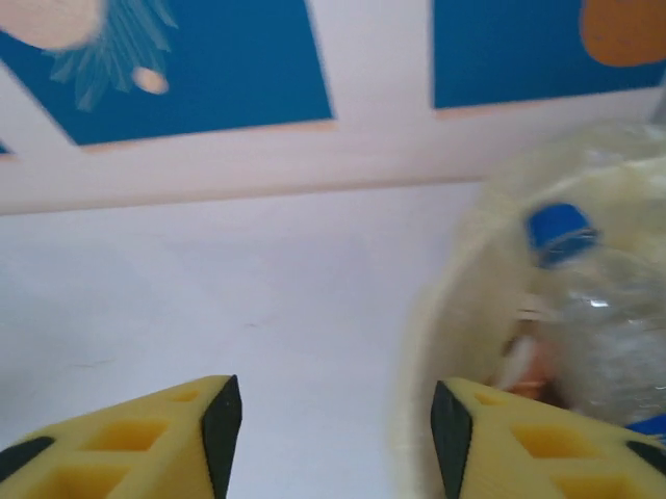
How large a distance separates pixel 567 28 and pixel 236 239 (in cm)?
48.6

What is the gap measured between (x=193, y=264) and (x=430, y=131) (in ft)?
1.272

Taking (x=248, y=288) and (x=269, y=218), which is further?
(x=269, y=218)

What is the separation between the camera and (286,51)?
46.9 cm

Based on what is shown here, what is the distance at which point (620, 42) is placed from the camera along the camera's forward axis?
0.421 meters

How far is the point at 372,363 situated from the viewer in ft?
1.534

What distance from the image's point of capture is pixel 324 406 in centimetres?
45.0

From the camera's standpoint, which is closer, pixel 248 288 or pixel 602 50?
pixel 602 50

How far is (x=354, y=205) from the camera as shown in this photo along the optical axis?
2.010 feet

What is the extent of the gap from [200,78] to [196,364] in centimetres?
36.0

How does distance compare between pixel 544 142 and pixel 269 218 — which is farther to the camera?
pixel 269 218

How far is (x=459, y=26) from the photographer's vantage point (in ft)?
1.396

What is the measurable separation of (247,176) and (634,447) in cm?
62.9

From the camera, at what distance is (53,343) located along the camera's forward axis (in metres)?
0.577

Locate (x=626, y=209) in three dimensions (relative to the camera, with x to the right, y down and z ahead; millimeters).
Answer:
(180, -24, 247)

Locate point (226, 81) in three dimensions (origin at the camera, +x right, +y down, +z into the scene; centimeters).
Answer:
(-13.1, -21.1, 51.1)

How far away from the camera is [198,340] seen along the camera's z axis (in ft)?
1.745
